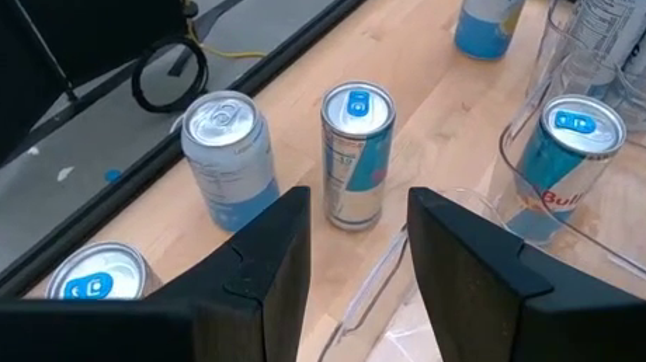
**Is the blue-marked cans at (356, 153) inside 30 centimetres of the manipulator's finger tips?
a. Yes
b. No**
a

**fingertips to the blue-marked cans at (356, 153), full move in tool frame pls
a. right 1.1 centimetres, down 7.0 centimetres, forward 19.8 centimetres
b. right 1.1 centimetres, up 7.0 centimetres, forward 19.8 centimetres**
a

